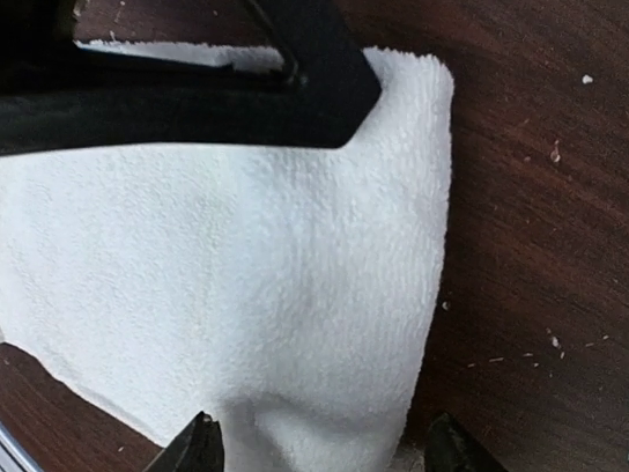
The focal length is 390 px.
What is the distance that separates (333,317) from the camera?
92 millimetres

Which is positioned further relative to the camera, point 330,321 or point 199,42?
point 199,42

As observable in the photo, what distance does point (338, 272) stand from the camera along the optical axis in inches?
3.54

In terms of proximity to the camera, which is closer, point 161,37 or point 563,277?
point 563,277

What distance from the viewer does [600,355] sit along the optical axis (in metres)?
0.09

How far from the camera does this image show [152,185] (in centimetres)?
11.1

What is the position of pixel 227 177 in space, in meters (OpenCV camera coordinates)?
(-0.023, -0.015, 0.102)

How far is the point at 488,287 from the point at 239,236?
0.07 meters

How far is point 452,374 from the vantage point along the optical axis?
103 mm

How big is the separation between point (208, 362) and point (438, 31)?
11.6 cm

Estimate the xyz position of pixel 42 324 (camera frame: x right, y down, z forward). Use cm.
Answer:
(-11.0, 3.6, 12.9)

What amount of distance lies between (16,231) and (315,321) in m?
0.13

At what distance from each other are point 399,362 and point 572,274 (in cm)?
5.5

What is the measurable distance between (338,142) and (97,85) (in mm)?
43

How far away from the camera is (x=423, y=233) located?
85 millimetres

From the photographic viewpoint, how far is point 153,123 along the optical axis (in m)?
0.05

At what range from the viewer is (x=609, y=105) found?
86mm

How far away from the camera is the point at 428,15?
9.7 cm

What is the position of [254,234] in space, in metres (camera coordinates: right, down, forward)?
(-0.015, 0.000, 0.097)

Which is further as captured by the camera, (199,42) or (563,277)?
(199,42)

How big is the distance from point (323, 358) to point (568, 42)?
0.367 feet
